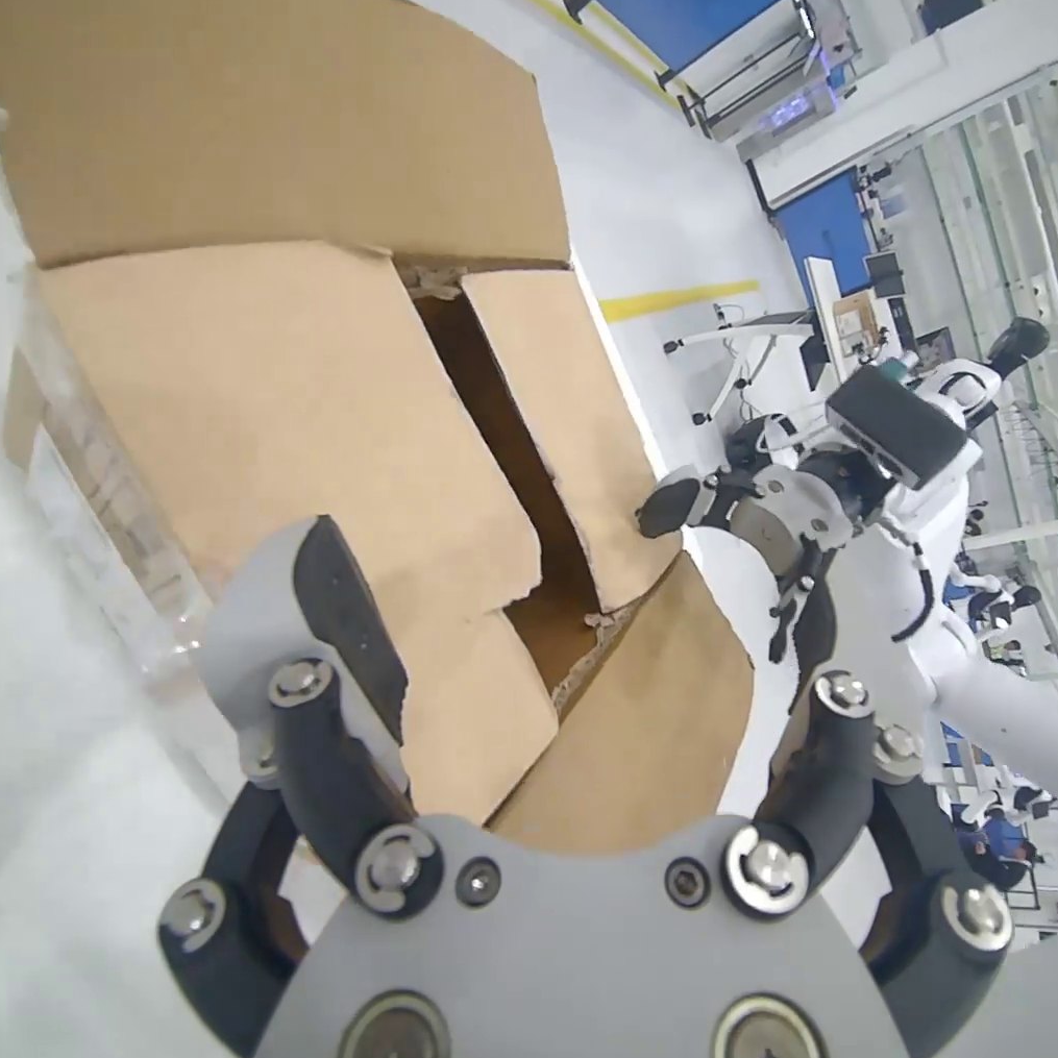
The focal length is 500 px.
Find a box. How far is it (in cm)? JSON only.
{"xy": [302, 289], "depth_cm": 18.4}
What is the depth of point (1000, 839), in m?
4.219
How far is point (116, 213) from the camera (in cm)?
13.7
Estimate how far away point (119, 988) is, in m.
0.210
